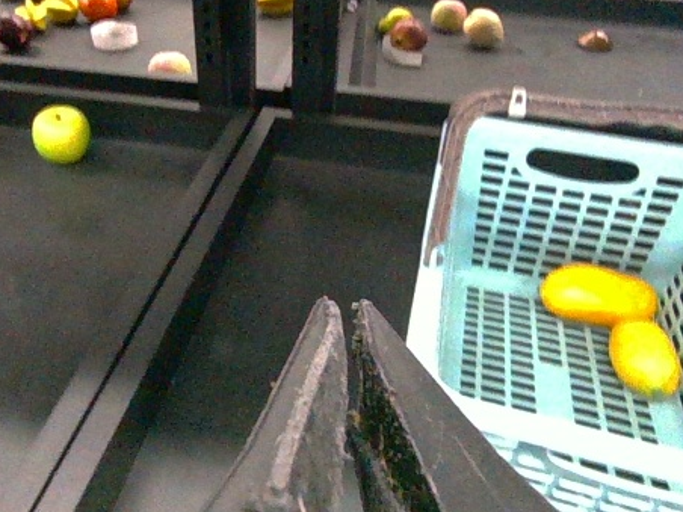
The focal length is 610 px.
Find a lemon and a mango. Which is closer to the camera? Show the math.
Lemon: at (642, 355), depth ~ 55.8 cm
Mango: at (599, 292), depth ~ 62.1 cm
Compare the depths: 55.8 < 62.1
Closer: lemon
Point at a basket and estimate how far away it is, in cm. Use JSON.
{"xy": [485, 274], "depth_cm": 69.8}
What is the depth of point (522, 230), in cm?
66.6
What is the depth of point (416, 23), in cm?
128.3
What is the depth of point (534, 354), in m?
0.609
